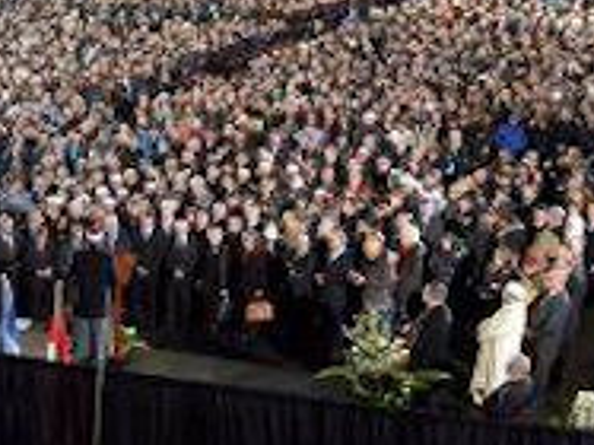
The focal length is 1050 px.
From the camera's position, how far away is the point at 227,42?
78.8 ft

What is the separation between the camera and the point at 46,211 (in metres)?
12.8

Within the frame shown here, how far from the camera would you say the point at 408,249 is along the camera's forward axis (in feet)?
40.0

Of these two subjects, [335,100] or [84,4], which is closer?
[335,100]

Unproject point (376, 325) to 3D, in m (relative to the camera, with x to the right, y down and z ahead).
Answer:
(0.74, 1.02, 10.76)

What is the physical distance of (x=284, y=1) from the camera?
29770mm

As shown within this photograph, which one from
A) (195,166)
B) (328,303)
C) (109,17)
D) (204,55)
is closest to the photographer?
(328,303)

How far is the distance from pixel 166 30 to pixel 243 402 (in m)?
17.0

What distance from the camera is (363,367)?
10125 millimetres

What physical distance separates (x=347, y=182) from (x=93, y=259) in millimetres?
4961

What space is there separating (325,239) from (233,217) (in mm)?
1181

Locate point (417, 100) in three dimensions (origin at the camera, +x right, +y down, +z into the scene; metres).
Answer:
(1.94, -2.07, 18.56)

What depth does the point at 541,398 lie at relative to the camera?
37.9 feet

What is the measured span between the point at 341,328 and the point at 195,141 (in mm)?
4770

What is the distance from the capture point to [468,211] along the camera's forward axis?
538 inches

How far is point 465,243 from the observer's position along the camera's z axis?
1319 cm

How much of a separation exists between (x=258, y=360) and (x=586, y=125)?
8.39m

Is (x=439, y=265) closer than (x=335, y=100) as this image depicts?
Yes

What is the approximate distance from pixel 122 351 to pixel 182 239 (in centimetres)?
147

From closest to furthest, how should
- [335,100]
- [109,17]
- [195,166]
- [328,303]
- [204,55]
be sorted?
[328,303], [195,166], [335,100], [204,55], [109,17]

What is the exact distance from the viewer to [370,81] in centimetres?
2013

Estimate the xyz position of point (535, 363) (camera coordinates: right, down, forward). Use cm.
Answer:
(226, 139, 1110)
